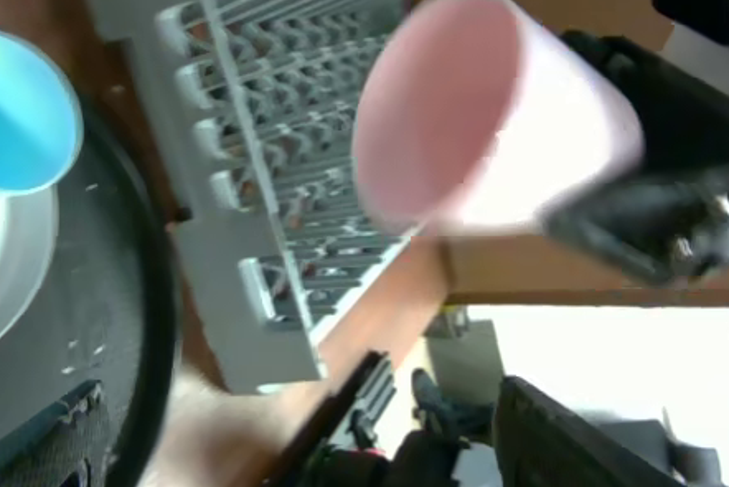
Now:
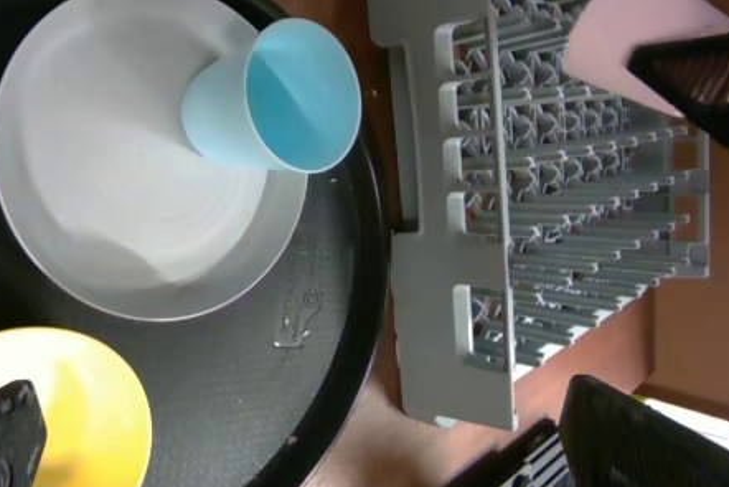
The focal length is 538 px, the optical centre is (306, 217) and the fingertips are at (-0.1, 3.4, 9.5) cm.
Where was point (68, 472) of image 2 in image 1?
out of view
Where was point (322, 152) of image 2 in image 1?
[45, 167]
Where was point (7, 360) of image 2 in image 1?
out of view
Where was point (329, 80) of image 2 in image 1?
[28, 90]
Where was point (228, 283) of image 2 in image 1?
out of view
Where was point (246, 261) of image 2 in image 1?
[4, 296]
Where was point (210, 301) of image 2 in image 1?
out of view
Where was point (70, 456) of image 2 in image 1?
out of view
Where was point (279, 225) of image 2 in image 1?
[33, 250]
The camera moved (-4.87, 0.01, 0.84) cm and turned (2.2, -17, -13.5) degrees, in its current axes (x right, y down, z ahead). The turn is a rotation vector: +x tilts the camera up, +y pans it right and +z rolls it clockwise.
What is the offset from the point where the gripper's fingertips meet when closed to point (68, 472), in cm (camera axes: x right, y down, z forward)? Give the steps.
Same point in image 1: out of view, so can't triangulate
Depth by eye ≈ 27.9 cm
Right of the camera ≈ -12.5 cm
Down from the camera ≈ 13.4 cm
From the fingertips = (right, down, depth) - fingertips = (-12.5, 13.4, 27.9) - (-0.1, 3.4, 9.5) = (-12.4, 10.0, 18.4) cm
Between the fingers? no
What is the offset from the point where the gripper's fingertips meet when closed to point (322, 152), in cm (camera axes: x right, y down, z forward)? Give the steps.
Same point in image 1: (45, 167)
Lens distortion: small
With the camera's turn undone = (45, 167) rotated by (-2.2, 17, 13.5) degrees = (236, 155)
Shift in x = 236 - 322 = -86 px
Pixels from centre = 236 - 306 = -70 px
Depth = (focal length · move right - pixels from centre · move ahead) / shift = (538 · (-4.87) - (-70) · 0.84) / (-86) = (-2620.06 - (-58.8)) / (-86) = -2561.26 / (-86) = 29.8 cm
Right of the camera = (x - centre x) · depth / focal length = (322 - 306) · 29.8 / 538 = 0.9 cm
Down from the camera = (y - centre y) · depth / focal length = (152 - 217) · 29.8 / 538 = -3.6 cm
From the fingertips = (right, down, depth) - fingertips = (0.9, -3.6, 29.8) - (-0.1, 3.4, 9.5) = (1.0, -7.0, 20.3) cm
Between the fingers? no
